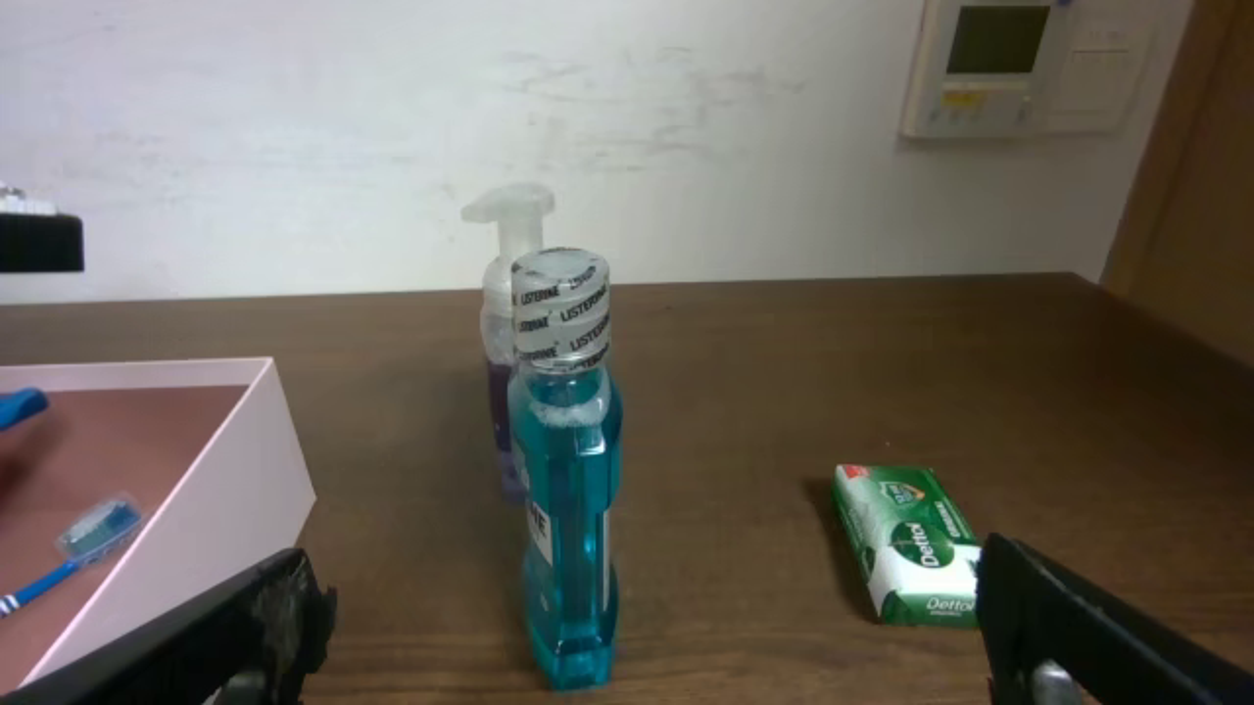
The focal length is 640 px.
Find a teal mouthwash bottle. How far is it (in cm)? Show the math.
Position in the image: (563, 392)
Edge pixels: (520, 472), (617, 464)
Size in the image = sqrt((617 - 520)^2 + (472 - 464)^2) = 97 px
Physical size: about 3.3 cm
Depth = focal length * physical size / size in the image = 640 * 3.3 / 97 = 21.8 cm
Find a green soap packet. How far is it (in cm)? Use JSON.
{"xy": [916, 545], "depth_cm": 29.0}
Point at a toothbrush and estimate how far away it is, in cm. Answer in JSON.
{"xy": [98, 535], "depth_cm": 31.4}
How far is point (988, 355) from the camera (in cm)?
52.0
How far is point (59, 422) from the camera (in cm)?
31.6
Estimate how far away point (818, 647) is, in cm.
27.9
